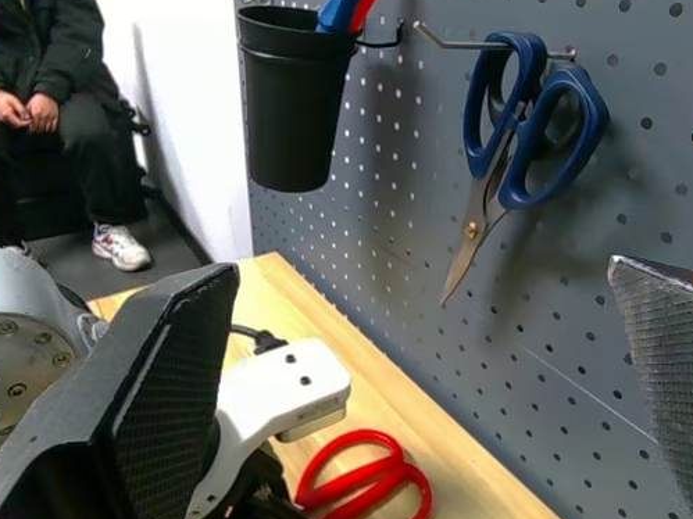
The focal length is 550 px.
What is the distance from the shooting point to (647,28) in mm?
237

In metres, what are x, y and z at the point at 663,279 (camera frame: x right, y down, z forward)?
(0.051, 0.003, 0.086)

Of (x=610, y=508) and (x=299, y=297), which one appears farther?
(x=299, y=297)

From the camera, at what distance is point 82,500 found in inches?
2.47

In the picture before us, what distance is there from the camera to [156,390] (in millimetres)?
71

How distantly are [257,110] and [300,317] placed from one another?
247 millimetres

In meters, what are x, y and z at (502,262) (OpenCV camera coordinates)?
(0.105, 0.002, 0.367)

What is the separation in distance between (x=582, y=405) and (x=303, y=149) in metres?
0.26

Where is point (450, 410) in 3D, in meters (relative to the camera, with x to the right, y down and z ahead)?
(0.091, 0.131, 0.475)

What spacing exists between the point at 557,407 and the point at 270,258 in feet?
1.35

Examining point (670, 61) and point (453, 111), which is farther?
point (453, 111)

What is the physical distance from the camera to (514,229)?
34.6 centimetres

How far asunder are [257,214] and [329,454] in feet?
1.33

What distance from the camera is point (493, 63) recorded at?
28.3 cm

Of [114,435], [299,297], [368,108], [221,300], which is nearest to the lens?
[114,435]

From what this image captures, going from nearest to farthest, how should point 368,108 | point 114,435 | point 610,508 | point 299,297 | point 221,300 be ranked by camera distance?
point 114,435 → point 221,300 → point 610,508 → point 368,108 → point 299,297

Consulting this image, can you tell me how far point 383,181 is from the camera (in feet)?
1.52

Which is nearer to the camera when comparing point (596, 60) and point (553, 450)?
point (596, 60)

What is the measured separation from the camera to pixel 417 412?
45.2 centimetres

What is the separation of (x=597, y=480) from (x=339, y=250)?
0.32 m

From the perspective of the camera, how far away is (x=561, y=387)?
35.5 cm

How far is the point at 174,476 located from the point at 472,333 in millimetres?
367

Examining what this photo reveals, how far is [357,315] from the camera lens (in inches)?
22.75
